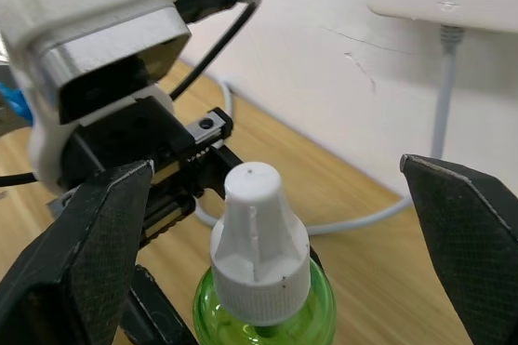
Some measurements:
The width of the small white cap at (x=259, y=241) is 3.0 centimeters.
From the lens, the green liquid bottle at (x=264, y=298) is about 10.3 centimeters away.
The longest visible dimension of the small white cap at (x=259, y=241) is 4.9 centimeters.
